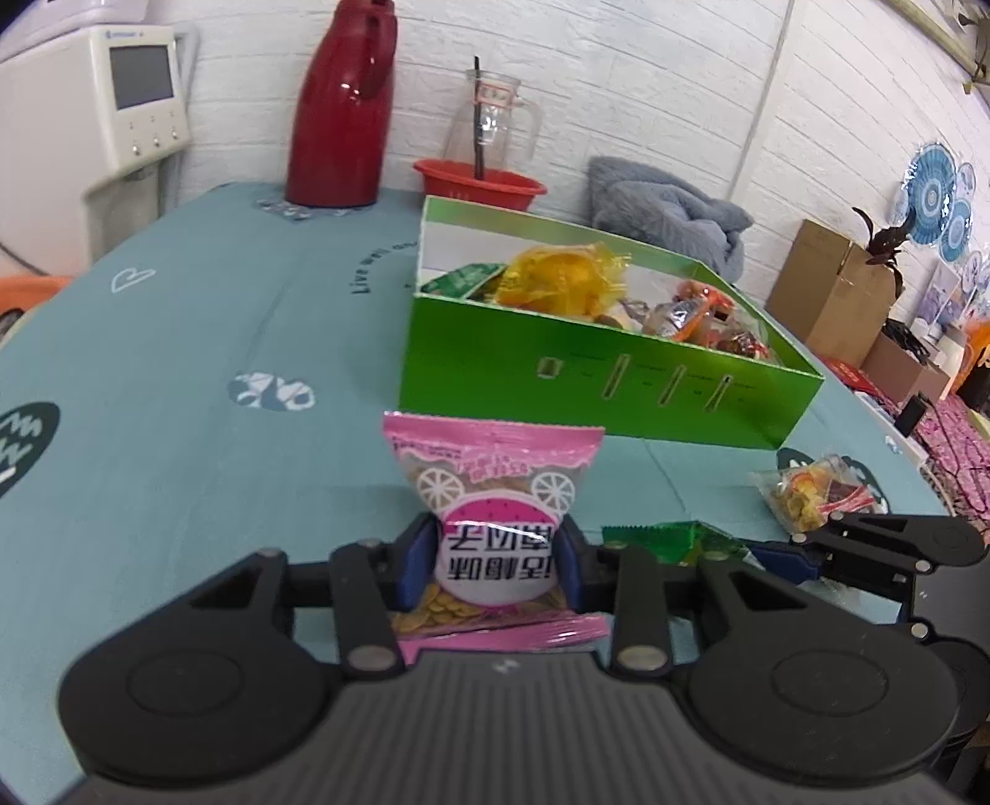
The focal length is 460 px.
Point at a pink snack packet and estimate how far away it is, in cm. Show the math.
Pixel: (500, 485)
Edge pixels: (478, 628), (494, 421)
Apparent size = √((494 − 478)² + (628 − 421)²) = 208 px
True size ≈ 6.5 cm
Depth = focal length × true size / apparent size = 460 × 6.5 / 208 = 14.4 cm
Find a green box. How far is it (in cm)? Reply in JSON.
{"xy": [482, 361], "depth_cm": 22.5}
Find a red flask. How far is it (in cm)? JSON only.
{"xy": [345, 99], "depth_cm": 44.1}
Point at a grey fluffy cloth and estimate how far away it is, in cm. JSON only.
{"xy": [641, 202], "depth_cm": 55.1}
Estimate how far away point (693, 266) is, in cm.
42.4
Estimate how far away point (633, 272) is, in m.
0.422
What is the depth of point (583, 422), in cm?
25.9
